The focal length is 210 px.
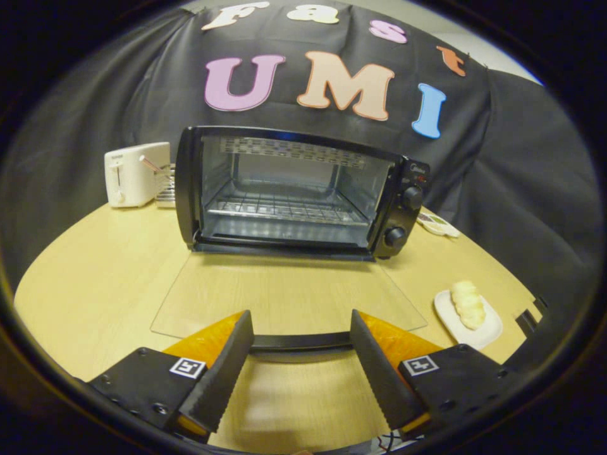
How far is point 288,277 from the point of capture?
26.3cm

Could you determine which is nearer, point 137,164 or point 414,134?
point 137,164

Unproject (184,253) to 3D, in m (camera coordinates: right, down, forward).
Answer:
(-0.178, 0.042, 0.271)

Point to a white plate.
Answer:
[487, 332]

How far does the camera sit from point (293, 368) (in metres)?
0.143

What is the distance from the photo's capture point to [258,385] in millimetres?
119

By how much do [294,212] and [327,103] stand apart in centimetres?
53.1

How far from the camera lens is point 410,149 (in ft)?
2.369

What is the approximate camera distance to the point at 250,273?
25.8 centimetres

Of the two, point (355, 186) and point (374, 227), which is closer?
point (374, 227)

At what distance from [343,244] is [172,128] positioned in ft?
2.606

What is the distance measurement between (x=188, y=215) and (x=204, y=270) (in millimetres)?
86

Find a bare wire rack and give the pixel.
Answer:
(288, 208)

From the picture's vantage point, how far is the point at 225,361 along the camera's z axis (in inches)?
3.02

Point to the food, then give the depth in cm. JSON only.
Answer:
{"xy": [468, 303], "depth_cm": 22.3}

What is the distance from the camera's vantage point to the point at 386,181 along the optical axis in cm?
27.4

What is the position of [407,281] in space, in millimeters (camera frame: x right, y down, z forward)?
(169, 99, 296)

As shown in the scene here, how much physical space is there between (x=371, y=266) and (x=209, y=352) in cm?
29.0

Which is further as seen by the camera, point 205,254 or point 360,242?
point 360,242

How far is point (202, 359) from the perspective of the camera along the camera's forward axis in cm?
7.1

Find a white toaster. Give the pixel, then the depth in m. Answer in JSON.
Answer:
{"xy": [133, 174], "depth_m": 0.333}
